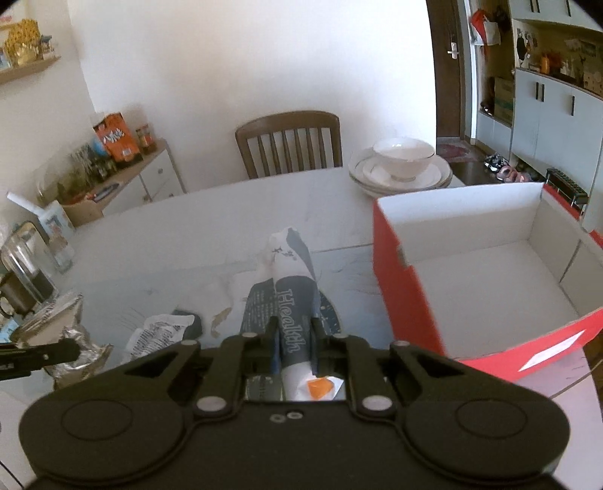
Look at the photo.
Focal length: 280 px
depth of point (394, 254)
Reply in plain English. Answer: Its depth is about 25.4 cm.
Compute the depth of point (219, 201) in camera coordinates. Reply in plain English. Answer: Estimated at 61.1 cm.
Is point (127, 226) set back farther from the camera than point (234, 281)? Answer yes or no. Answer: Yes.
does point (92, 287) sit closer to the lens than point (175, 167) does
Answer yes or no. Answer: Yes.
Tell me the distance between the camera and point (416, 72). Reply in plain English. Answer: Looks like 94.9 cm.
